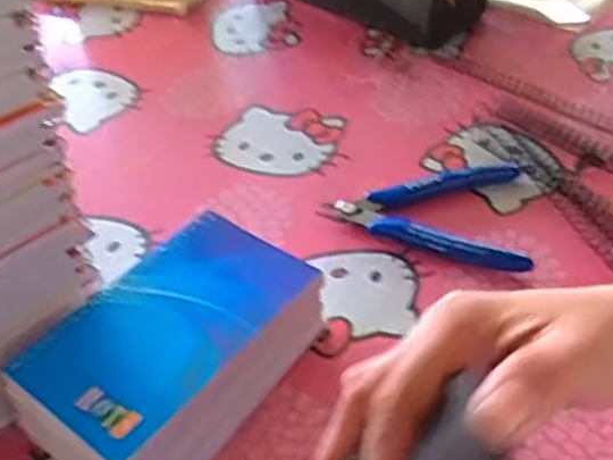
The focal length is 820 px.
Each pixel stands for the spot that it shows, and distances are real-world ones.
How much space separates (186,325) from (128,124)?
0.766 ft

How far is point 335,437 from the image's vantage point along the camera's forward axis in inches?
11.96

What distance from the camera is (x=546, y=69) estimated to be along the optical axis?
0.586m

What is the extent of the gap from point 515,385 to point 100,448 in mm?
189

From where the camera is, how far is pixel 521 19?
0.630 m

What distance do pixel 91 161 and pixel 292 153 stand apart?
134 mm

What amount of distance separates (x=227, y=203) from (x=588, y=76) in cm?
27.8

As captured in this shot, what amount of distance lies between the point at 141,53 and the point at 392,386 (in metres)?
0.444

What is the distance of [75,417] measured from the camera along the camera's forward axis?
0.357 m

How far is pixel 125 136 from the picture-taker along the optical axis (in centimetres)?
56.8

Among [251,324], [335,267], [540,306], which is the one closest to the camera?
[540,306]

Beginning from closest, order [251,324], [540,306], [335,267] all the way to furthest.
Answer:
[540,306]
[251,324]
[335,267]

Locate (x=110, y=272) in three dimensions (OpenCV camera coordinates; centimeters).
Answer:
(-11.2, 2.4, 47.9)

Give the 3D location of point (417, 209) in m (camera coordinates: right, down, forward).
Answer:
(0.066, -0.012, 0.484)

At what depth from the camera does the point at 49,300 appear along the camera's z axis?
0.397 m

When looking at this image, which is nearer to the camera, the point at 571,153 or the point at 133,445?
the point at 133,445

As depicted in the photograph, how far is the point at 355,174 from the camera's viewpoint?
1.709 ft

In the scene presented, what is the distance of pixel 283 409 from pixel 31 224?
5.71 inches

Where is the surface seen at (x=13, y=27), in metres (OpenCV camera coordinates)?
(-0.110, -0.076, 0.309)

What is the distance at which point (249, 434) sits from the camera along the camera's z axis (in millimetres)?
392

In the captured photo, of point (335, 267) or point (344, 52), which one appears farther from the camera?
point (344, 52)

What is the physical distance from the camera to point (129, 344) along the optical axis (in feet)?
1.261

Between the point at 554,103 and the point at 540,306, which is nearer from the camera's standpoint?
the point at 540,306
